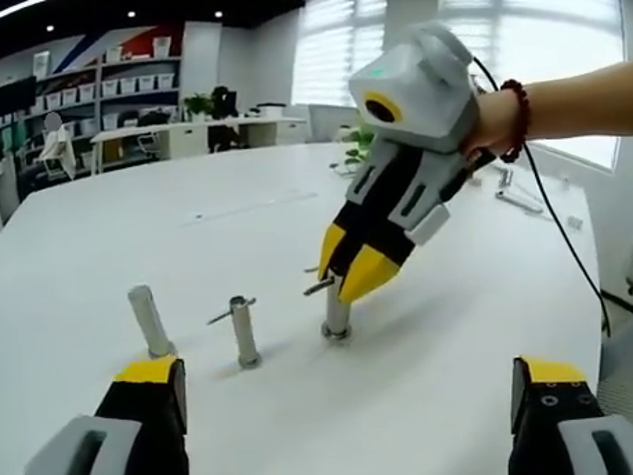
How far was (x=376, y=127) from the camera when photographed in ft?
0.687

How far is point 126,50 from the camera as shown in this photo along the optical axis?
354.1cm

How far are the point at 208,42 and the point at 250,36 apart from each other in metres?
0.997

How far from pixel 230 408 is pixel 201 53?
5.886 m

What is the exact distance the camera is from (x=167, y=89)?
4.217 meters

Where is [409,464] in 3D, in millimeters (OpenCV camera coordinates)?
(56, 147, 138)

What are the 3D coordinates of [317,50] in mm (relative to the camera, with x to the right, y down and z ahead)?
(-45, -2750, 3680)

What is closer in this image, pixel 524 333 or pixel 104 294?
pixel 524 333

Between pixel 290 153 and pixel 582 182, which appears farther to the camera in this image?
pixel 582 182

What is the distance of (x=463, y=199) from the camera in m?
0.677

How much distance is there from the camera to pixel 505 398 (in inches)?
6.92

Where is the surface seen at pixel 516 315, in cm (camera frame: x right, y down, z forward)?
(22.7, 9.2, 27.1)

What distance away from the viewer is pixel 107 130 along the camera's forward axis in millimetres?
3798

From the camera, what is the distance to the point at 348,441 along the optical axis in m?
0.159

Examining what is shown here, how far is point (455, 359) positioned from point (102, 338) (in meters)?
0.328

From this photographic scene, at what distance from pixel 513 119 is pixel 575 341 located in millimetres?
259

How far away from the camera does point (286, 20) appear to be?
4075 millimetres

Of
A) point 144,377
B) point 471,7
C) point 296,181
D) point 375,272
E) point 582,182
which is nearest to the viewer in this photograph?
point 144,377

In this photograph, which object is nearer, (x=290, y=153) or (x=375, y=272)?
(x=375, y=272)

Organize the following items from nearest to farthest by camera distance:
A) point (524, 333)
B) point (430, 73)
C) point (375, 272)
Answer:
point (430, 73), point (375, 272), point (524, 333)

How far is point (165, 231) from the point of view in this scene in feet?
1.392

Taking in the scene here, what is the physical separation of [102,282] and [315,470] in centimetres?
31.4

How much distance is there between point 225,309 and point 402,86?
24.7 centimetres
